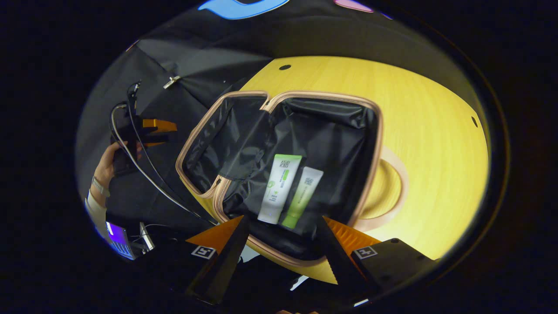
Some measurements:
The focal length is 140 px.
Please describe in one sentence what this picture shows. A wide-angle view from above two dark and orange gripper jaws shows an open, black-lined case holding two tubes, resting on a yellow wood-like surface beside black fabric.
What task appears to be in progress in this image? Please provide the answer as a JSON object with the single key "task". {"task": "packing or unpacking a small case"}
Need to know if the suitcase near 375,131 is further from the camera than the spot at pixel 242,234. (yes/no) Yes.
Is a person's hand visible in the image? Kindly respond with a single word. Yes
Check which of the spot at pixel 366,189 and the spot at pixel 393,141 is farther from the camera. The spot at pixel 393,141.
